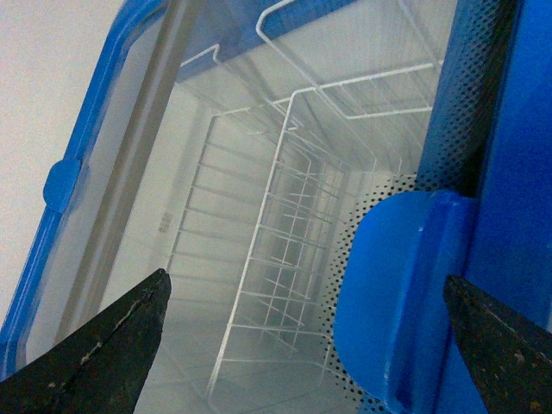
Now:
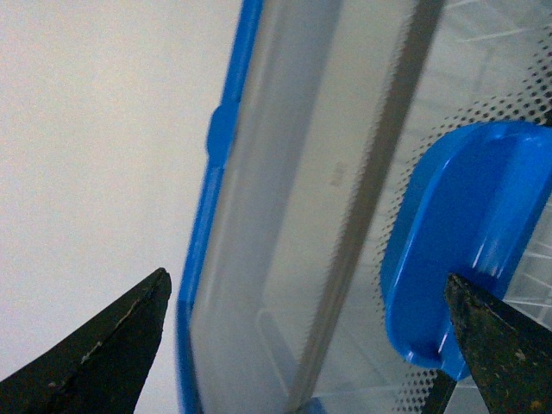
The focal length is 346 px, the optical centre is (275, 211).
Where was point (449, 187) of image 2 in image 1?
moved
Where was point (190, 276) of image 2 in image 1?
[16, 316]
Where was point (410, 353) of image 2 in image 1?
moved
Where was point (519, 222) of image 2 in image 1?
moved
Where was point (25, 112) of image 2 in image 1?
out of view
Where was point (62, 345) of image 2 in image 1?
on the gripper
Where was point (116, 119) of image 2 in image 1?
out of view
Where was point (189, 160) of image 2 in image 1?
[22, 209]
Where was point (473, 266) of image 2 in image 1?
moved
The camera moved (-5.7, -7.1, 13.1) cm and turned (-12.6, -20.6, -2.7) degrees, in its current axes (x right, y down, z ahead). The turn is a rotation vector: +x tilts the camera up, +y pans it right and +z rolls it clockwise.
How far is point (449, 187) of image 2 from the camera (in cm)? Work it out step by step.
Match in image 1: it moved, so can't triangulate
Depth by eye ≈ 9.2 cm
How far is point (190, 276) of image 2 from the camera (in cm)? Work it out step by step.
Match in image 1: (16, 316)
Lens distortion: small
Corrected for the turn = (16, 316) rotated by (12.6, 20.6, 2.7) degrees = (178, 219)
Parallax in y = 219 - 276 = -57 px
Pixels from centre = 219 - 211 = 8 px
Depth = (focal length * move down - pixels from centre * move ahead) / parallax = (346 * (-7.1) - 8 * 13.1) / (-57) = (-2456.6 - 104.8) / (-57) = -2561.4 / (-57) = 44.9 cm
